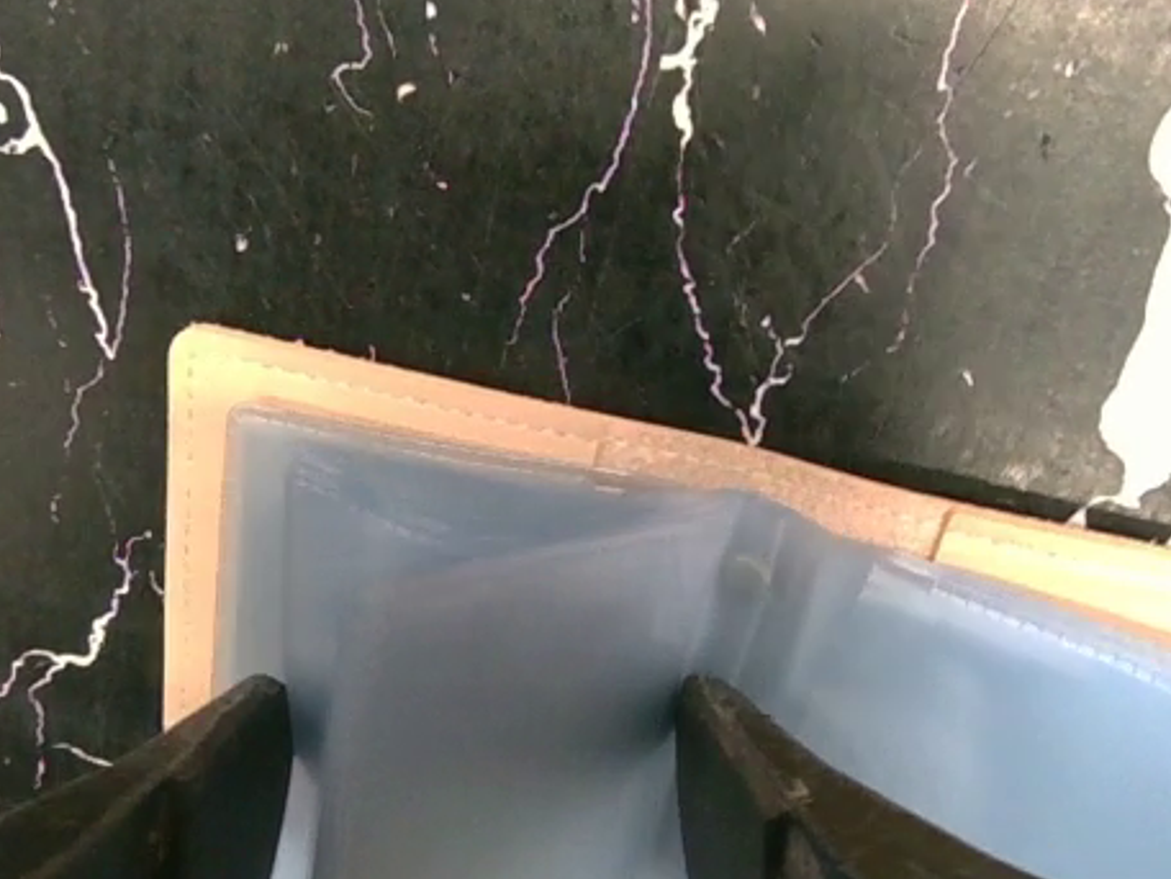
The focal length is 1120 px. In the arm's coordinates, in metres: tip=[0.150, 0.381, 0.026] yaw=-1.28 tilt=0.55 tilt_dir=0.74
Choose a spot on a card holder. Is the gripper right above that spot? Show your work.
Card holder: pixel (1115, 715)
Where the gripper would land: (477, 703)
Error right in the picture ≈ 0.079 m
Error up in the picture ≈ 0.007 m
Picture right, in the arm's axes = (cos(yaw), sin(yaw)) = (cos(-1.28), sin(-1.28)) = (0.287, -0.958)
Picture up, in the arm's axes = (-sin(yaw), cos(yaw)) = (0.958, 0.287)
Move = error right × picture right + error up × picture up = 0.079 × (0.287, -0.958) + 0.007 × (0.958, 0.287) = (0.029, -0.074) m
Goal = tip + move = (0.150, 0.381) + (0.029, -0.074) = (0.179, 0.307) m
Distance to move = √(0.029² + (-0.074)²) = 0.079 m
Lined up (within 0.02 m)? 0.079 ≥ 0.02, so no
